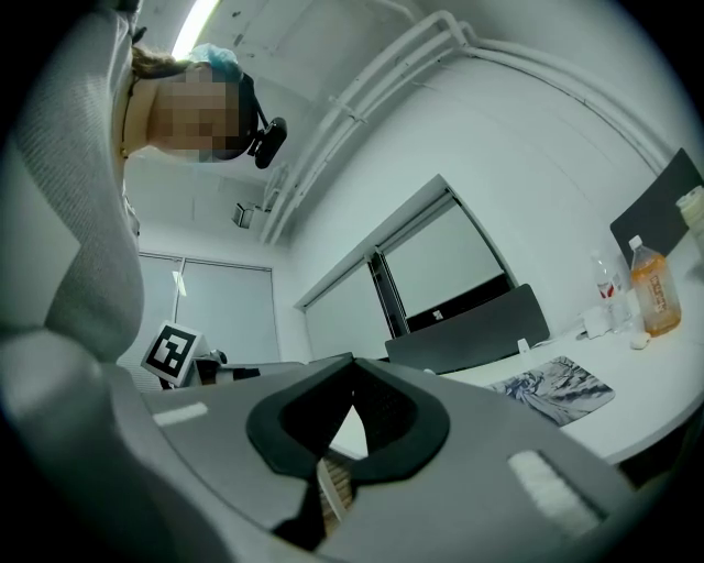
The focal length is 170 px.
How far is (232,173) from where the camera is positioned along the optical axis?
6.381ft

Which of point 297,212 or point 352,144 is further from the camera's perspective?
point 297,212

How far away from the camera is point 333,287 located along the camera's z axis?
1734mm

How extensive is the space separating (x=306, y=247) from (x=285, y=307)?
81.7 centimetres

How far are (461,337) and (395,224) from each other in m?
0.864

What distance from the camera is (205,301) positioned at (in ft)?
4.860

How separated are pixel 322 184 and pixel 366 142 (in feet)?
2.484

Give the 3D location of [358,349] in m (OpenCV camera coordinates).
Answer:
(0.026, 0.615, 1.397)

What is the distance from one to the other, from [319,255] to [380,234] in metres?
0.755

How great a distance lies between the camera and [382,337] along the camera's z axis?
122.9cm

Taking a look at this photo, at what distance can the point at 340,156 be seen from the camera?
5.265ft

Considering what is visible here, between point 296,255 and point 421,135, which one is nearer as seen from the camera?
point 421,135

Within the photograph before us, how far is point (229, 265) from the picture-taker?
1.813 m

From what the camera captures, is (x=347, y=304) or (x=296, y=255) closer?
(x=347, y=304)

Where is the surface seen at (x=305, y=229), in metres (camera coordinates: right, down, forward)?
(-0.654, -0.659, 2.079)

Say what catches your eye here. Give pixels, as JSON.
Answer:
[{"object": "bottle", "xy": [656, 288]}]

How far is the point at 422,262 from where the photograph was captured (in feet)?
3.545

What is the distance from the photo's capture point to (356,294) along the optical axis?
1472 mm
